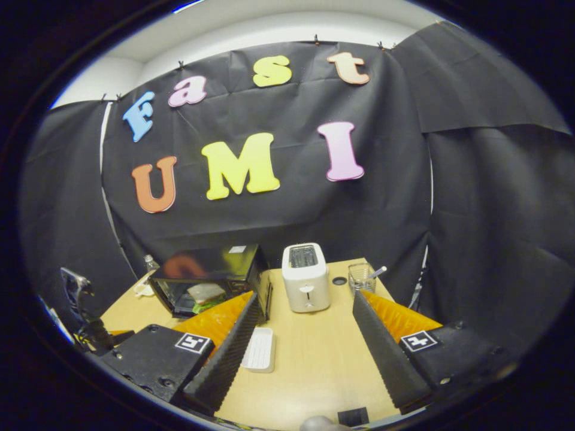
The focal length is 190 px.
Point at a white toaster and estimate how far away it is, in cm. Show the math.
Position in the image: (305, 268)
Opposite edges: (284, 280), (327, 275)
Apparent size = √((327 − 284)² + (280 − 275)²) = 43 px
Physical size ≈ 11.5 cm
Depth = focal length × physical size / apparent size = 190 × 11.5 / 43 = 50.8 cm
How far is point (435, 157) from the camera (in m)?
0.712
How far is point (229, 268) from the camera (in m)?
0.483
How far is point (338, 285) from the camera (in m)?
0.617
